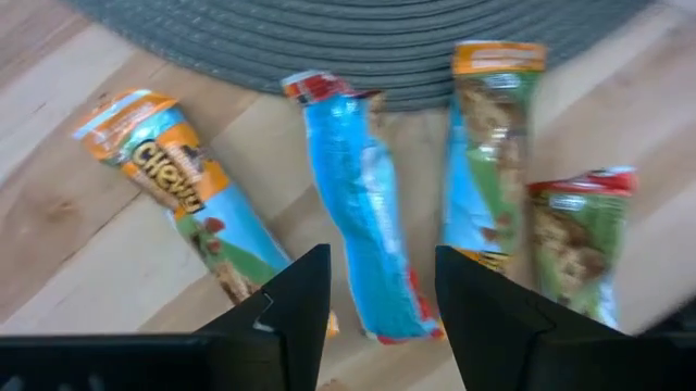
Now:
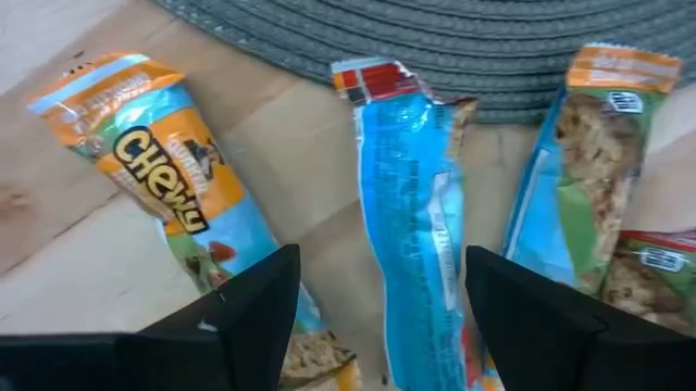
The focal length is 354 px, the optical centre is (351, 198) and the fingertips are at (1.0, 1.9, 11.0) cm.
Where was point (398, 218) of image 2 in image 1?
[341, 185]
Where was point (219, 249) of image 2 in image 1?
[212, 223]
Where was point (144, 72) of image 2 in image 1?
[149, 101]
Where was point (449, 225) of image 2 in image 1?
[382, 188]
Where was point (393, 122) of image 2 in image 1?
[328, 115]
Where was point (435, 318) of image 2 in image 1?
[383, 262]
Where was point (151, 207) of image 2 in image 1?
[162, 199]
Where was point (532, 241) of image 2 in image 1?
[457, 197]
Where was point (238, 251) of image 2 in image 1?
[227, 223]
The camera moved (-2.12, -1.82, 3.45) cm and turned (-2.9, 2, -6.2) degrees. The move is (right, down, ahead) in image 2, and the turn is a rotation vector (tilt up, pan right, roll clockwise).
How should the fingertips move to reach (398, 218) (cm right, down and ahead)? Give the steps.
In image 1: (341, 185)
Lens distortion: small
Corrected for the turn = (341, 185) rotated by (2.9, -2, 6.2) degrees = (331, 165)
Disparity in x = 331 - 398 = -67 px
Pixels from centre = 331 - 351 = -20 px
Depth = (focal length * move right - pixels from centre * move ahead) / disparity = (354 * (-2.12) - (-20) * 3.45) / (-67) = (-750.48 - (-69)) / (-67) = -681.48 / (-67) = 10.2 cm
Right of the camera = (x - centre x) * depth / focal length = (398 - 351) * 10.2 / 354 = 1.4 cm
Down from the camera = (y - centre y) * depth / focal length = (218 - 198) * 10.2 / 354 = 0.6 cm
From the fingertips = (right, down, depth) - fingertips = (1.4, 0.6, 10.2) - (1.0, 1.9, 11.0) = (0.4, -1.3, -0.8) cm
Would the fingertips close on that exact spot? maybe
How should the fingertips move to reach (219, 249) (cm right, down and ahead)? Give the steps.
In image 1: (212, 223)
Lens distortion: small
Corrected for the turn = (212, 223) rotated by (2.9, -2, 6.2) degrees = (197, 189)
Disparity in y = 189 - 249 = -60 px
Pixels from centre = 189 - 198 = -9 px
Depth = (focal length * move down - pixels from centre * move ahead) / disparity = (354 * (-1.82) - (-9) * 3.45) / (-60) = (-644.28 - (-31.05)) / (-60) = -613.23 / (-60) = 10.2 cm
Right of the camera = (x - centre x) * depth / focal length = (219 - 351) * 10.2 / 354 = -3.8 cm
Down from the camera = (y - centre y) * depth / focal length = (249 - 198) * 10.2 / 354 = 1.5 cm
From the fingertips = (right, down, depth) - fingertips = (-3.8, 1.5, 10.2) - (1.0, 1.9, 11.0) = (-4.8, -0.4, -0.8) cm
Would the fingertips close on that exact spot? maybe
